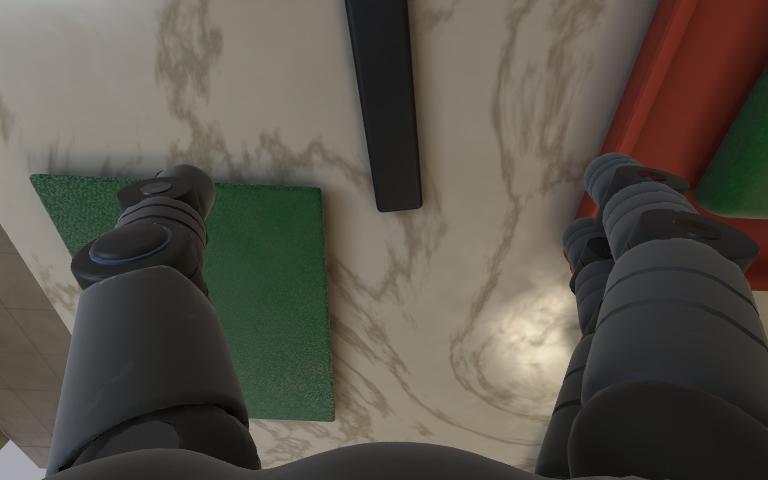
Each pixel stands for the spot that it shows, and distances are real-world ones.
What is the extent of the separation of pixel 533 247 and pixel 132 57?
0.359 metres

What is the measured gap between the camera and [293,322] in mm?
356

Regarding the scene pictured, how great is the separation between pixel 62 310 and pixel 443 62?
471 millimetres

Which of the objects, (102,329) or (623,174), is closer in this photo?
(102,329)

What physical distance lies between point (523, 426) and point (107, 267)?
54.6 cm

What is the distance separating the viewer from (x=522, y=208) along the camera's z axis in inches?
11.83

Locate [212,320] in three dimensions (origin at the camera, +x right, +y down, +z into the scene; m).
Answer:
(-0.039, 0.018, 0.077)

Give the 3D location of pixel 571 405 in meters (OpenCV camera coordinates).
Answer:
(0.044, 0.039, 0.080)

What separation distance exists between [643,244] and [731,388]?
0.144ft

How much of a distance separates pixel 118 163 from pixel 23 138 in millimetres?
73

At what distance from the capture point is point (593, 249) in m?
0.131

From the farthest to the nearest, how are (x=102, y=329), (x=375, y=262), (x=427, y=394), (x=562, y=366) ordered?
1. (x=427, y=394)
2. (x=562, y=366)
3. (x=375, y=262)
4. (x=102, y=329)

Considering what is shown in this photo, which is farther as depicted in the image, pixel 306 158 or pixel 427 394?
pixel 427 394

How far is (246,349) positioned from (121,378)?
1.173ft

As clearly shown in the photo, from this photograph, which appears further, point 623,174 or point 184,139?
point 184,139

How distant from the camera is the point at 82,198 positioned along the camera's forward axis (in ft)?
0.931

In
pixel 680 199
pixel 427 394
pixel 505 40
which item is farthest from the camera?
pixel 427 394

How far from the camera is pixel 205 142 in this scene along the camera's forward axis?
275mm

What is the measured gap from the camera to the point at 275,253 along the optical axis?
31.0 cm

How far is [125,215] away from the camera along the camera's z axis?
0.108 m

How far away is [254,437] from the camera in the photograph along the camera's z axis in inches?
20.20

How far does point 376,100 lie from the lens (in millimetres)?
243

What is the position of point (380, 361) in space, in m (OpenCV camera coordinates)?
(-0.004, 0.148, 0.414)
